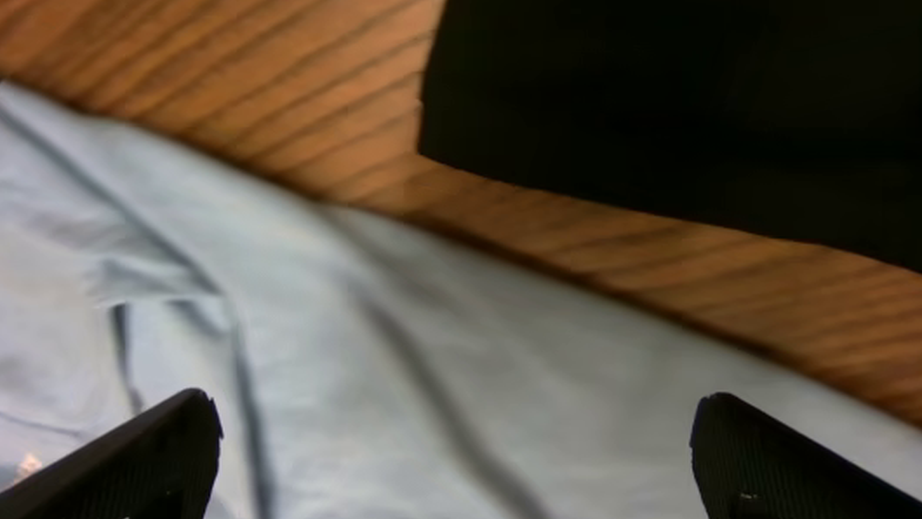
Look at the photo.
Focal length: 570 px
The TCP, moving up or down in the tool frame to center on the black garment near (721, 63), needs to go 4.6 cm up.
Centering the tool tip on the black garment near (721, 63) calls for a sideways translation of 6.9 cm right.
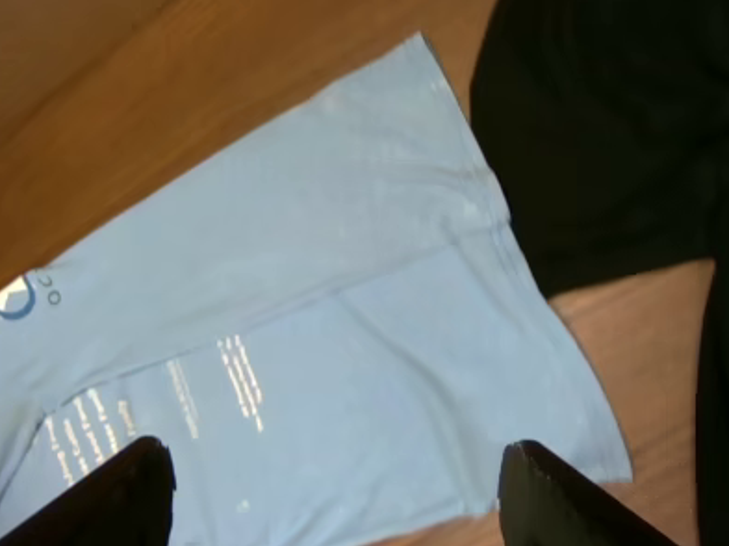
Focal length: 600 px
Centering the tool tip on the light blue T-shirt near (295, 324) calls for a sideways translation of 3.4 cm left.
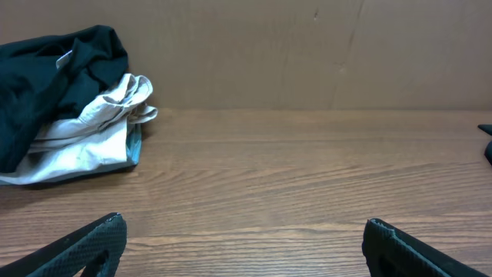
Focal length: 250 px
Centering the tool tip on the black garment near (47, 93) calls for a sideways translation of 23.1 cm left.
